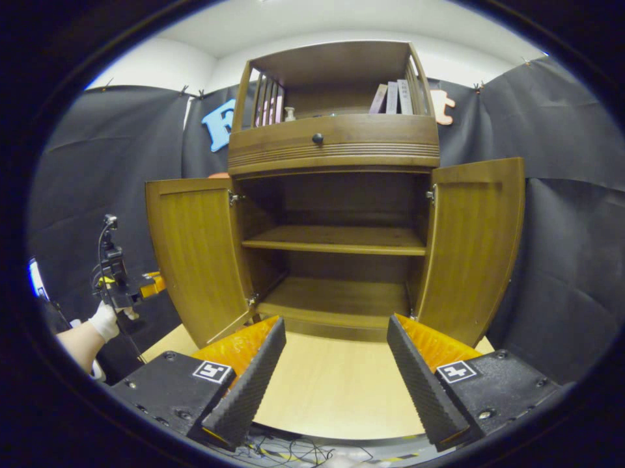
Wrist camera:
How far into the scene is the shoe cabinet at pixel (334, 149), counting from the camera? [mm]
443 millimetres
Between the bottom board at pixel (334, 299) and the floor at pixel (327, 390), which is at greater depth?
the bottom board
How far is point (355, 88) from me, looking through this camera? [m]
0.700 metres
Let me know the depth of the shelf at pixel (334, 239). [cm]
59.4 centimetres
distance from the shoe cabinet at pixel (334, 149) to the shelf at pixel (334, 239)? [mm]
285 millimetres
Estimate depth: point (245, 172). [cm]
51.6 centimetres
